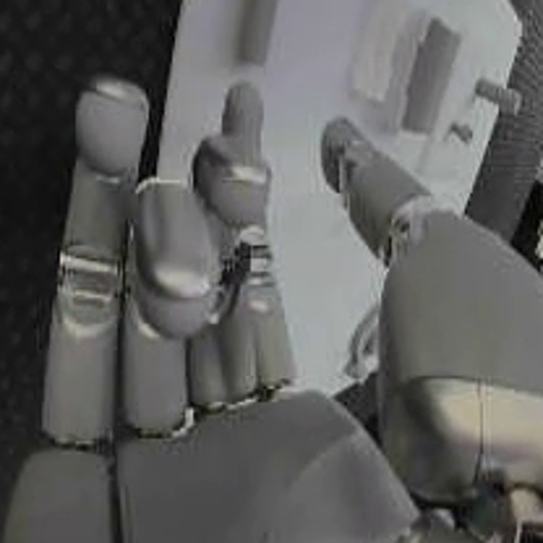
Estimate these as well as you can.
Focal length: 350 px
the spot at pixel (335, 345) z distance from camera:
336 millimeters
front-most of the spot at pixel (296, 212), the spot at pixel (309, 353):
the spot at pixel (296, 212)
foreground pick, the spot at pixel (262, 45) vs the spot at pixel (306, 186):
the spot at pixel (262, 45)
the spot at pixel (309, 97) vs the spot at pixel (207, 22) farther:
the spot at pixel (309, 97)
